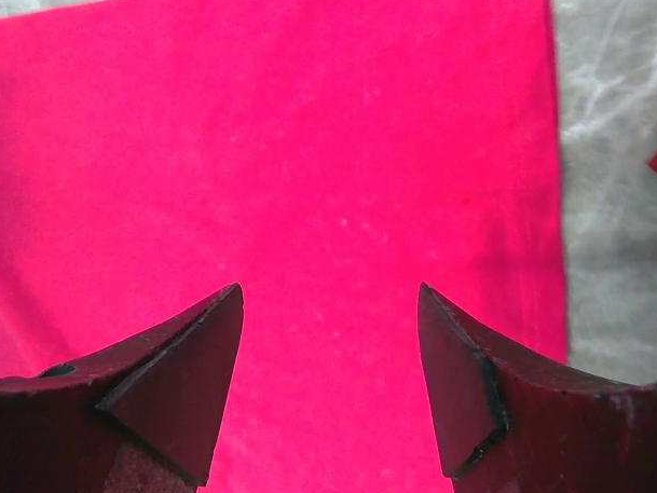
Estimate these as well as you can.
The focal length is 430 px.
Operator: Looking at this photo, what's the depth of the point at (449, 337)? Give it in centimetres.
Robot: 10.2 cm
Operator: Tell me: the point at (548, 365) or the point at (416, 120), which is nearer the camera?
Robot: the point at (548, 365)
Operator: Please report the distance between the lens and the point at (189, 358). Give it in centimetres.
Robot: 10.2 cm
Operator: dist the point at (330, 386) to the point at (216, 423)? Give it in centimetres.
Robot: 14.4 cm
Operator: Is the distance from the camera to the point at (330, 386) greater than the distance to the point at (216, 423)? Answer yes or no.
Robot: yes
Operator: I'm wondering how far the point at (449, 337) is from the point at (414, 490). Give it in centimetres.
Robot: 19.4 cm
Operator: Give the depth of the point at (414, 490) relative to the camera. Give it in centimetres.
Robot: 25.0 cm
